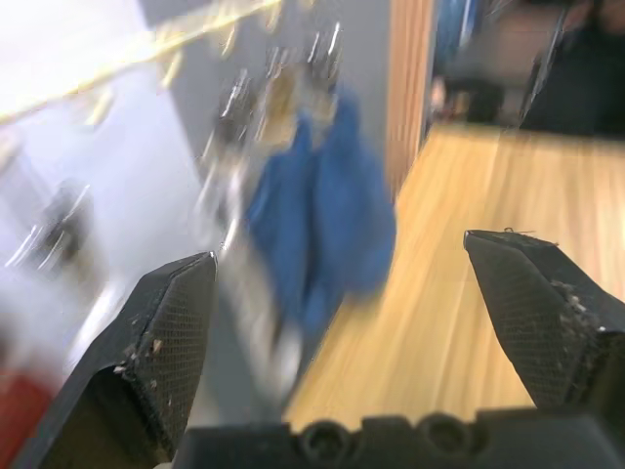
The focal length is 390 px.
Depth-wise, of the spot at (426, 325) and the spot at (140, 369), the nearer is the spot at (140, 369).
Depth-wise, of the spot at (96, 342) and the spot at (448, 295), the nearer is the spot at (96, 342).
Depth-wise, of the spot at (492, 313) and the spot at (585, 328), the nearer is the spot at (585, 328).
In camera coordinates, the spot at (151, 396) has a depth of 6.4 centimetres.
